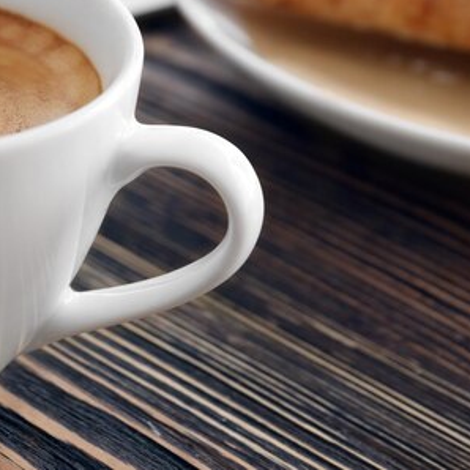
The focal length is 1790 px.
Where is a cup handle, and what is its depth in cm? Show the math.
Pixel: (197, 272)
Edges: (37, 347), (232, 145)
Apparent size = sqrt((232 - 37)^2 + (347 - 145)^2) = 281 px
Physical size ≈ 4.6 cm
Distance = focal length * physical size / apparent size = 1790 * 4.6 / 281 = 29.3 cm
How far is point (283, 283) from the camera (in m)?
0.359
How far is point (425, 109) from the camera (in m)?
0.401
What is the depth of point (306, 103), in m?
0.385
